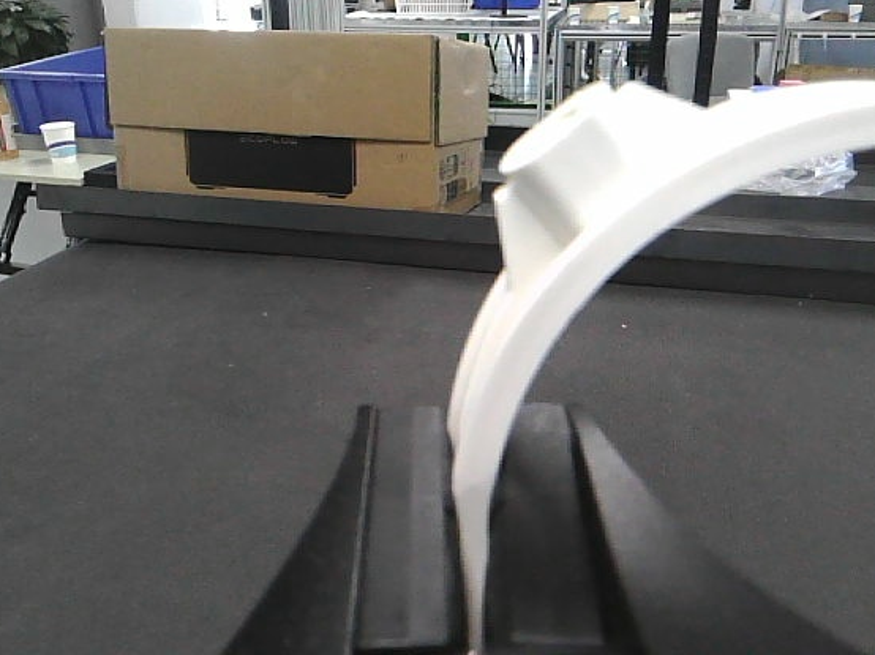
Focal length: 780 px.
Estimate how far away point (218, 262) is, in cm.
102.5
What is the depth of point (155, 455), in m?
0.636
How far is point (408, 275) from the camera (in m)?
0.969
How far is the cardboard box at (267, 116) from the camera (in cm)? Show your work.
True span: about 50.3 cm
Edge pixels: (112, 112), (487, 124)
Span in the image = sqrt((487 - 112)^2 + (124 - 112)^2) = 375 px
Distance from the camera = focal length * true span / span in the image = 780 * 50.3 / 375 = 104.6 cm
